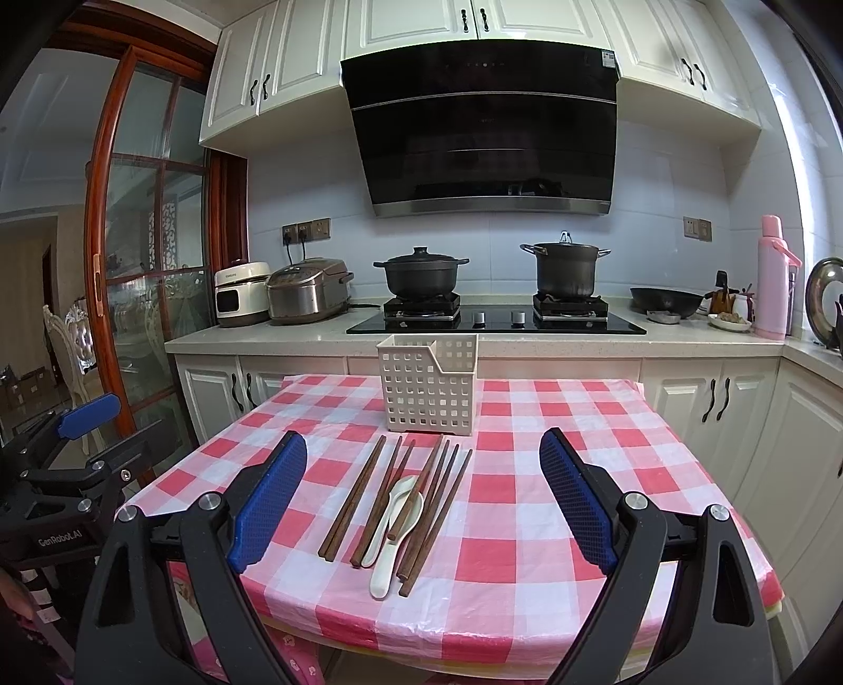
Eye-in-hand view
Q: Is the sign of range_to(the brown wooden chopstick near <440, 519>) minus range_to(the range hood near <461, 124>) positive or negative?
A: negative
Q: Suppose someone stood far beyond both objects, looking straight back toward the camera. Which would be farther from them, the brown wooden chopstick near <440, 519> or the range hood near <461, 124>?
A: the brown wooden chopstick
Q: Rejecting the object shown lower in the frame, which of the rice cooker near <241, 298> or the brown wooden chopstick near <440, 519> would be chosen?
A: the rice cooker
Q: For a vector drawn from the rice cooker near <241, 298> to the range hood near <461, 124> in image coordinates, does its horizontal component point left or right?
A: right
